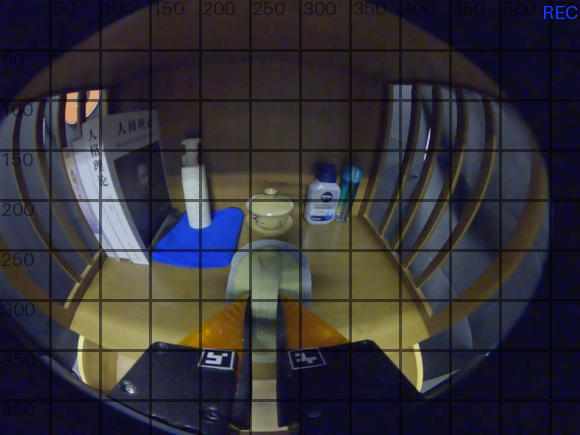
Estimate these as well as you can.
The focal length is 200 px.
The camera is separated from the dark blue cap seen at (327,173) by 33 centimeters.
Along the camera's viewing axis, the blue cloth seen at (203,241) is 29 centimeters out.
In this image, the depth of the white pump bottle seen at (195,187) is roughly 30 centimeters.
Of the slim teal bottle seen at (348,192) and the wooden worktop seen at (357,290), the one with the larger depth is the slim teal bottle.
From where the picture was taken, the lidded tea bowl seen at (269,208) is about 32 centimeters away.
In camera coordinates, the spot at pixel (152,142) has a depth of 25 centimeters.
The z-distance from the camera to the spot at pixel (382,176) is 35 centimeters.
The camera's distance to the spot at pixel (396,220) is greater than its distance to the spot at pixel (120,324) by 18 centimeters.
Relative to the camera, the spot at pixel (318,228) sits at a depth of 38 centimeters.
